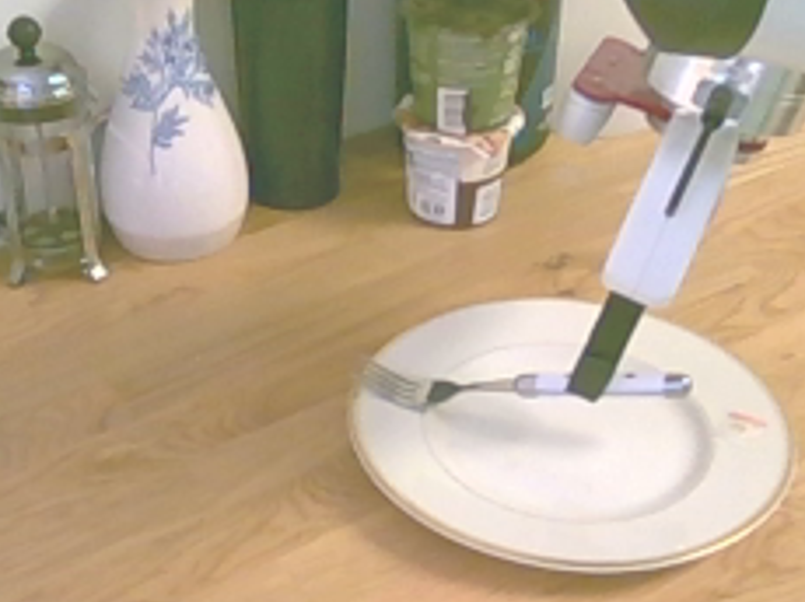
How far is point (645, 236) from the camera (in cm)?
63.5
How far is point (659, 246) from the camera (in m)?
0.635
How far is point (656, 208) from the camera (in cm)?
63.0
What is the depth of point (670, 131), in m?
0.647
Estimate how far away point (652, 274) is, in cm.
64.0
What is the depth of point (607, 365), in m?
0.764
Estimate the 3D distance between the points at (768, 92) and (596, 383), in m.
0.193
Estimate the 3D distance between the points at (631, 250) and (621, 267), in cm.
1.0
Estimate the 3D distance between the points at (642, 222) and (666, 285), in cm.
3.2
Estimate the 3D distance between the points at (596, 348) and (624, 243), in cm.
12.9
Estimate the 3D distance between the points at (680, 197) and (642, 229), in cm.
2.4
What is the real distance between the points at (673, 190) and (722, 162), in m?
0.031
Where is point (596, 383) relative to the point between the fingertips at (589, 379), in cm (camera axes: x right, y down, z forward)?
0.2, 0.2, -1.1
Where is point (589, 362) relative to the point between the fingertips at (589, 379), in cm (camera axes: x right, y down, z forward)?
-0.4, -0.9, -1.7
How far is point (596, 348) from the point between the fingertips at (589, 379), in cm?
3.0
